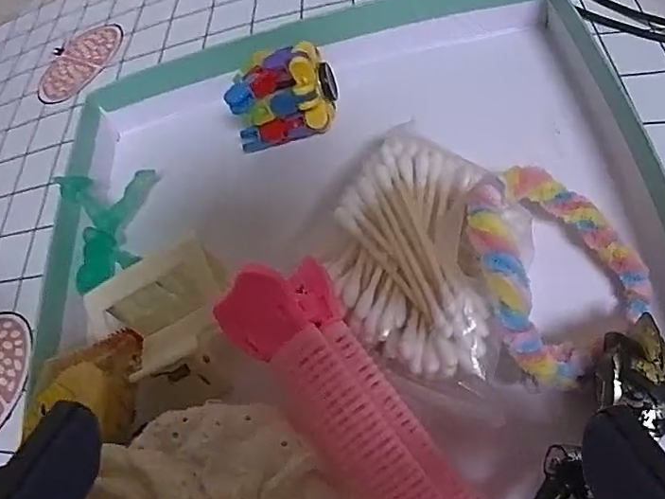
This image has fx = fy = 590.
If you index the photo as a matrix with rows counted from the top, does the block toy near (284, 99) sit in an earlier row than the pink hair roller near (374, 421)? Answer: yes
With y measured upward from the image's bottom edge, is the y of the block toy near (284, 99) less than the y of the pink hair roller near (374, 421)? Answer: no
Suppose the pink hair roller near (374, 421) were placed in the block toy near (284, 99)'s spot. Would it appear smaller in the camera image than it does now? Answer: yes
